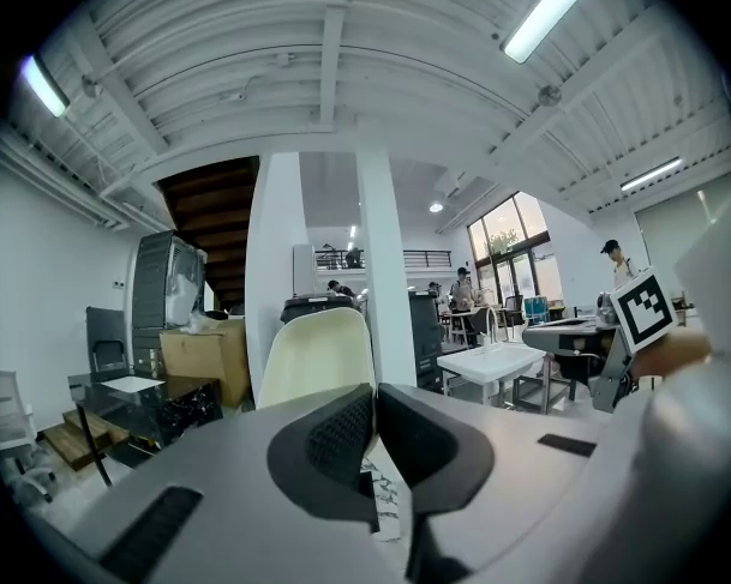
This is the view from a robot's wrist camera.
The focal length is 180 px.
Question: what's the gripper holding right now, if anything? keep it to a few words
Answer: nothing, it looks empty

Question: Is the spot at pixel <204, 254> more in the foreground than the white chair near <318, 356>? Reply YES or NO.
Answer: NO

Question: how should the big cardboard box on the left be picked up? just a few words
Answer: two hands, supporting the bottom

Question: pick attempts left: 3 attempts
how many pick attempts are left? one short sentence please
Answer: there are 3 attempts left.

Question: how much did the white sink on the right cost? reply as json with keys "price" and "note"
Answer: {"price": null, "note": "can't tell the price from the photo"}

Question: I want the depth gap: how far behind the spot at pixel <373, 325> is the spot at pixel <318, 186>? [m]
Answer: About 3.29 m.

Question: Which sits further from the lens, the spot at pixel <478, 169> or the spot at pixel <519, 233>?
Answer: Probably the spot at pixel <519, 233>.

